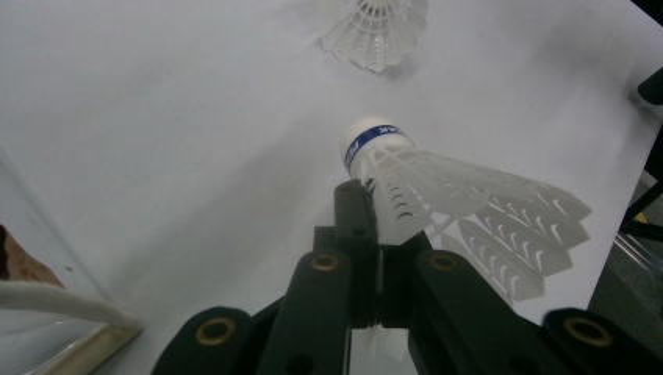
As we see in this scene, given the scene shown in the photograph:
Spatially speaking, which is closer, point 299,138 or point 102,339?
point 102,339

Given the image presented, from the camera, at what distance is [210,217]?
0.496 ft

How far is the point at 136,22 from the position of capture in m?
0.18

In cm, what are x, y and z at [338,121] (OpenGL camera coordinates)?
(0.4, 3.8, -19.4)

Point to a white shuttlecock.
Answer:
(438, 183)

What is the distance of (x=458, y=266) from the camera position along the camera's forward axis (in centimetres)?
7.1

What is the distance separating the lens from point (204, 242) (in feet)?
0.48

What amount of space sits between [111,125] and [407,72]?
0.573 ft

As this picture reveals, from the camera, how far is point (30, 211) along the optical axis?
0.13 meters

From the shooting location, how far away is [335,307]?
0.197 ft

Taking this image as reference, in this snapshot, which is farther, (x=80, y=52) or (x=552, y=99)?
(x=552, y=99)

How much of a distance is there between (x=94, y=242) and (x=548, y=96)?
0.30 meters

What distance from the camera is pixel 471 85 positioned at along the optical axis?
0.785 ft

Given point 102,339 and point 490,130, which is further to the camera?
point 490,130

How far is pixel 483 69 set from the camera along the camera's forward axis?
0.824ft

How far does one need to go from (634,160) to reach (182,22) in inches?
13.01

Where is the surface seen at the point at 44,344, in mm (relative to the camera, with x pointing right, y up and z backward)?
(-100, -55, -117)

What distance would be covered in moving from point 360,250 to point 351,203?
0.02m
